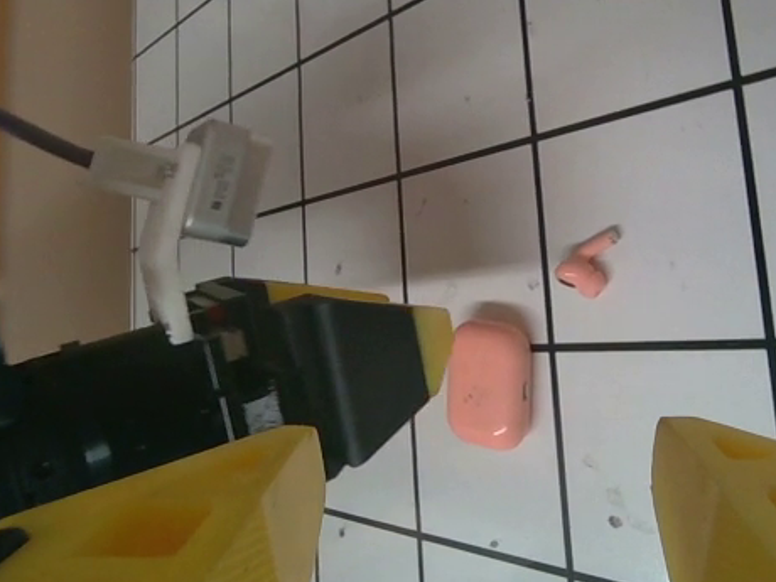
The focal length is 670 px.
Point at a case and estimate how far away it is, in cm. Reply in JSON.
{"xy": [491, 383], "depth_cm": 30.8}
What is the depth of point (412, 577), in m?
0.36
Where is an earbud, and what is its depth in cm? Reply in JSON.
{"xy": [587, 272], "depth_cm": 29.0}
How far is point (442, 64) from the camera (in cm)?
37.2
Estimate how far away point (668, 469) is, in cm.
8.5
